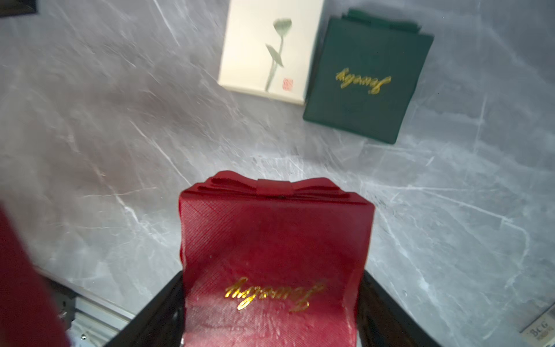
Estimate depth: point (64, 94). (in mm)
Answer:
281mm
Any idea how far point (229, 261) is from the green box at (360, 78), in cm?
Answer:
17.1cm
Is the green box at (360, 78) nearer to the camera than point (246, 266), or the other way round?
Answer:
point (246, 266)
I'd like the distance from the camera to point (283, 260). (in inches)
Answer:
3.1in
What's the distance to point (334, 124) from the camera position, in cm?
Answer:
17.9cm
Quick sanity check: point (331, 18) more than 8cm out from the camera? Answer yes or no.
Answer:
yes
